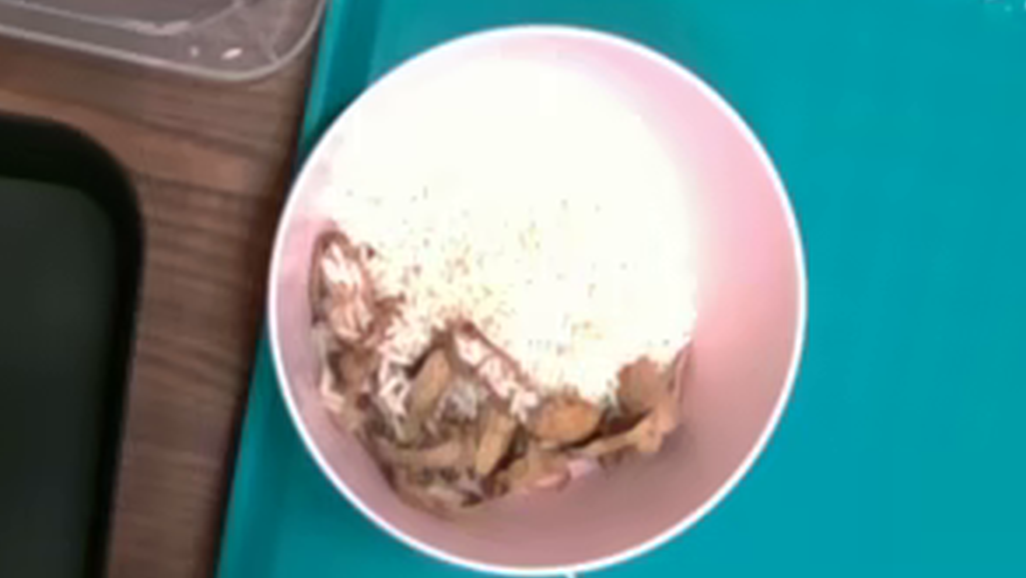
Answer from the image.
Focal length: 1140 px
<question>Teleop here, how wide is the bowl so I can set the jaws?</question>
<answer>12.0 cm.</answer>
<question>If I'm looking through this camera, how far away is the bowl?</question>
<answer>26.7 cm.</answer>
